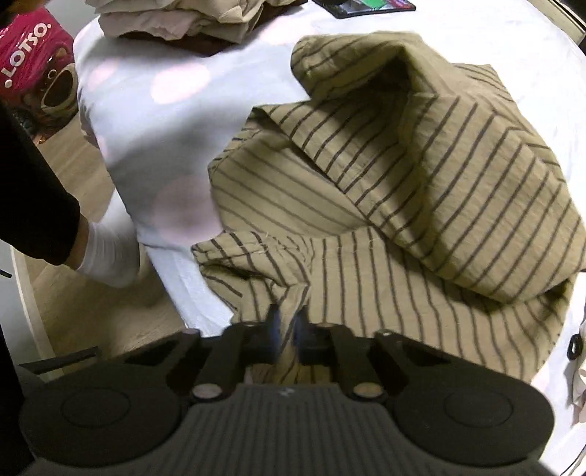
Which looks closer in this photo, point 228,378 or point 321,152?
point 228,378

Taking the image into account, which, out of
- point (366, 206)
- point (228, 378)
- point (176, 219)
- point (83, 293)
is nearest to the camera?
point (228, 378)

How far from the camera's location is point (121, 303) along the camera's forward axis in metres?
0.846

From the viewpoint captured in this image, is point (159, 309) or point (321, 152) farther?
point (159, 309)

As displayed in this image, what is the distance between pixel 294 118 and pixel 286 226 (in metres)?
0.079

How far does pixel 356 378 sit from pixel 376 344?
2.3cm

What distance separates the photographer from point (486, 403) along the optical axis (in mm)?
43

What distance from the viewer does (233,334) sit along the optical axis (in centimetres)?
8.8

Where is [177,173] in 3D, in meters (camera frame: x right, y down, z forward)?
(-0.097, -0.063, 0.216)

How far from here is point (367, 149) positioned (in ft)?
0.580

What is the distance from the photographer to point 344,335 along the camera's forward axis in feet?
0.291

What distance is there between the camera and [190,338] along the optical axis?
3.23 inches

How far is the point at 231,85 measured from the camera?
231 mm

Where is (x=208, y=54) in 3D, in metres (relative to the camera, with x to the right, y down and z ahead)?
(-0.099, -0.231, 0.259)

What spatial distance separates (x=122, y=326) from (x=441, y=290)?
1002 millimetres

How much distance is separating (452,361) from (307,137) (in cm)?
16.6

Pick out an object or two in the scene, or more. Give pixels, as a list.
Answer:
- striped olive garment [421, 190]

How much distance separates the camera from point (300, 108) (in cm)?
18.5
